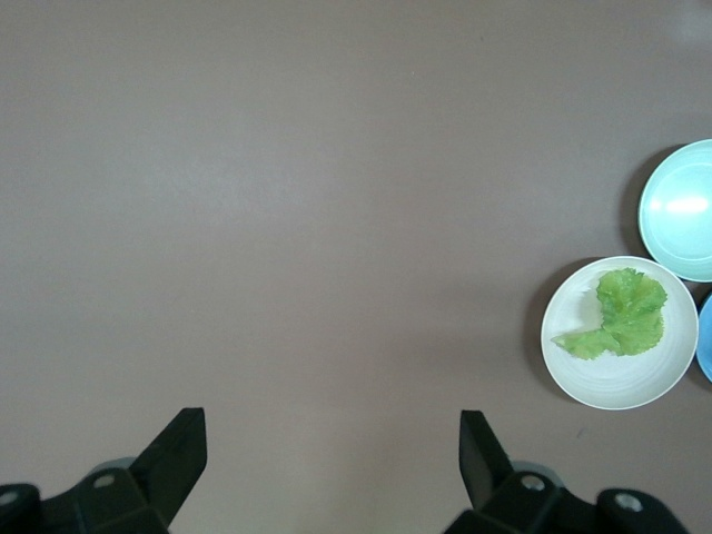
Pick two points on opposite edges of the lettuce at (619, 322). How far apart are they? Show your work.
Real size: about 14.2 cm
Edges: (591, 358), (653, 280)
Size in the image = sqrt((653 - 591)^2 + (358 - 280)^2) = 100 px
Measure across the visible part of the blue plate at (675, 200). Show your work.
Real size: about 16.9 cm
Edges: (675, 152), (675, 273)
Size in the image = 273 - 152 = 121 px
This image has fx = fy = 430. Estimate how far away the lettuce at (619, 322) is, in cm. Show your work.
Distance = focal length * real size / size in the image = 430 * 14.2 / 100 = 61.1 cm
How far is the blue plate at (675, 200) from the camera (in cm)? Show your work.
Distance = focal length * real size / size in the image = 430 * 16.9 / 121 = 60.1 cm
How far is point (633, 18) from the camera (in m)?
0.596
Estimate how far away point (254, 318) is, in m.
0.643
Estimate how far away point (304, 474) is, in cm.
66.7
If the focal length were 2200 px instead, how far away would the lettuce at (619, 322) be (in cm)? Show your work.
Distance = focal length * real size / size in the image = 2200 * 14.2 / 100 = 312.4 cm
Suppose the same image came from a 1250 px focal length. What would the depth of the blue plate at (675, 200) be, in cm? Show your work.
Distance = focal length * real size / size in the image = 1250 * 16.9 / 121 = 174.6 cm
